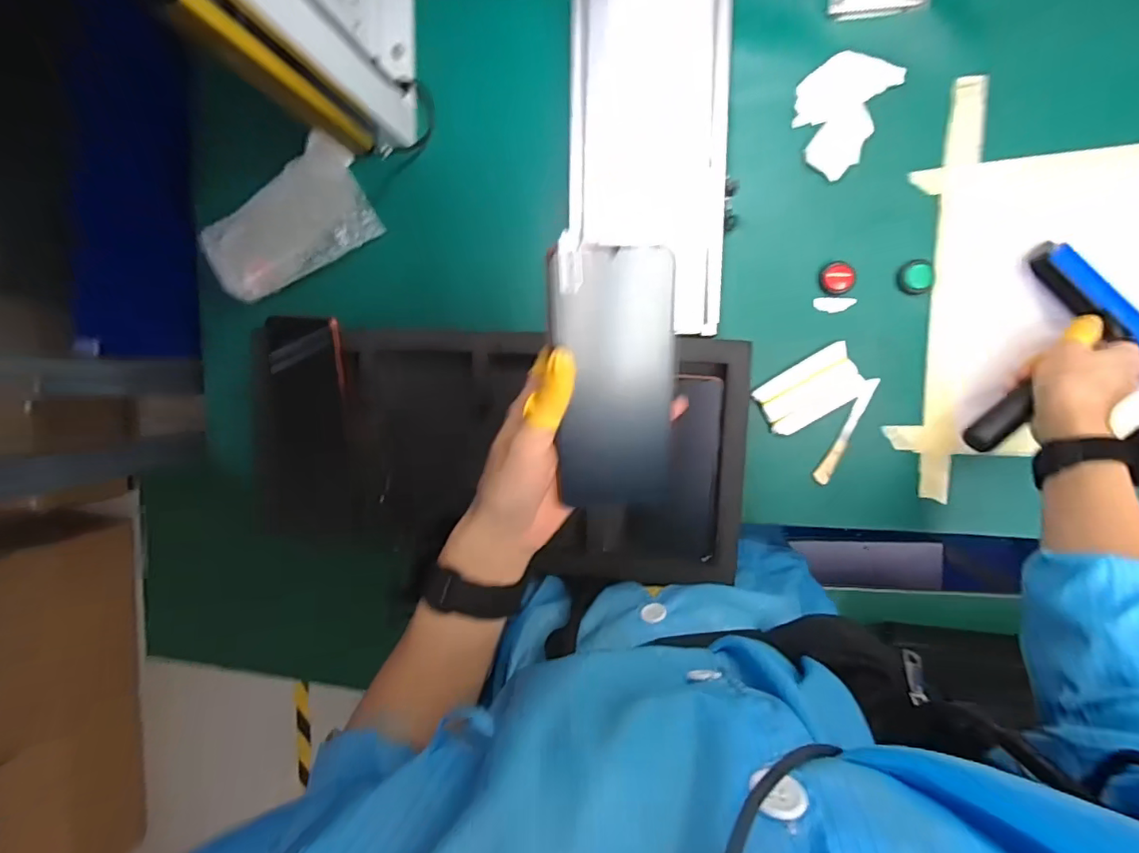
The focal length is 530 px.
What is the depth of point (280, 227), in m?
0.56
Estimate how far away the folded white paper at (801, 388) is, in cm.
52.7
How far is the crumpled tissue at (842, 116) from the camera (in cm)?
49.2
